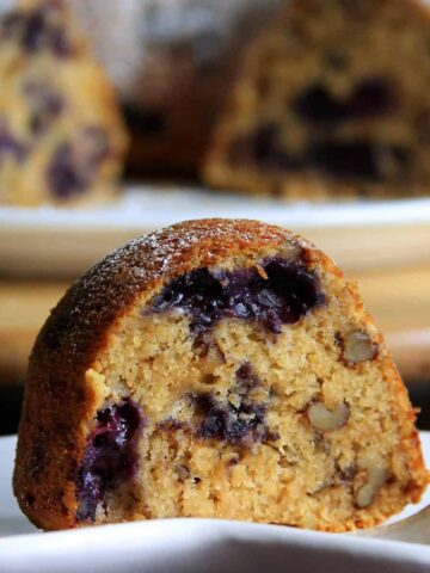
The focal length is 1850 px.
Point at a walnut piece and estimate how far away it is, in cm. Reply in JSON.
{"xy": [372, 486], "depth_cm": 39.2}
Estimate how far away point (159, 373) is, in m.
0.374
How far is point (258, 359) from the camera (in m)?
0.383
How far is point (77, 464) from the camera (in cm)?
36.5
